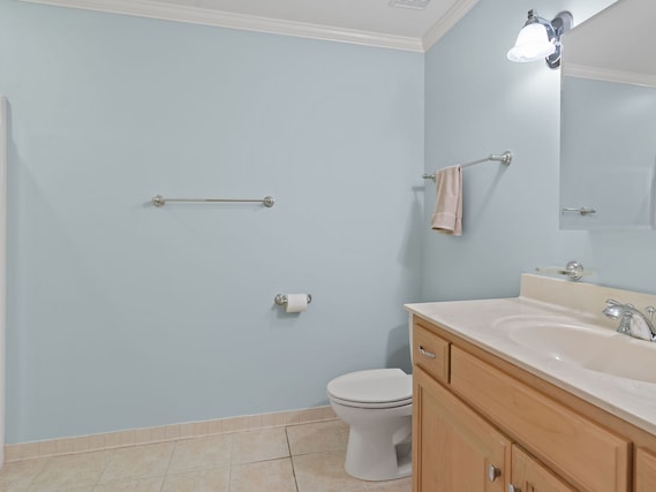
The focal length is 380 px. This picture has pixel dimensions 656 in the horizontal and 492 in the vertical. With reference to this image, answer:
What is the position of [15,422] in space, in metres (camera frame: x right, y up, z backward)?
(-1.52, -0.86, -1.87)

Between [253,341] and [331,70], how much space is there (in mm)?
1607

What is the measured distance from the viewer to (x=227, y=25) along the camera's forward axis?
2.03 meters

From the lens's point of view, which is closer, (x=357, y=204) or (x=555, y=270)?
(x=555, y=270)

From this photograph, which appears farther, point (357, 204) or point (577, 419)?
point (357, 204)

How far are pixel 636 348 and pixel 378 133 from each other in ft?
5.53

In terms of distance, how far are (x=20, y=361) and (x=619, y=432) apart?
235 cm

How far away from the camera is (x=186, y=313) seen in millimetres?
2037

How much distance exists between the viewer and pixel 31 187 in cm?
185

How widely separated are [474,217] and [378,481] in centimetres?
128

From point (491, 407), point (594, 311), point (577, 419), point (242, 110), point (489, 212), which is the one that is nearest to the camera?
point (577, 419)

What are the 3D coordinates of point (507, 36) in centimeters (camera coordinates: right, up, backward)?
(76, 88, -157)

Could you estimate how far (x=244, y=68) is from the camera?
81.3 inches

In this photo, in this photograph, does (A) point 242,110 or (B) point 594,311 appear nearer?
(B) point 594,311

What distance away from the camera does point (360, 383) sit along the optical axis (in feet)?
6.07

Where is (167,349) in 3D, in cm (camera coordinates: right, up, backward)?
(-85, -55, -202)

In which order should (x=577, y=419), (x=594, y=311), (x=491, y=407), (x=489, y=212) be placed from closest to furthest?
(x=577, y=419)
(x=491, y=407)
(x=594, y=311)
(x=489, y=212)

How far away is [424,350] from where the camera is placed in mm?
1251

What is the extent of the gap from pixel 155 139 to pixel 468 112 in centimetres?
160

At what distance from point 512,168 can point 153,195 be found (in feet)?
5.66

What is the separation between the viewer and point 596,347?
3.32 ft

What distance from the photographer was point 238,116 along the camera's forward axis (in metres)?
2.07

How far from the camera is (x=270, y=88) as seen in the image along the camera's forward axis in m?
2.10
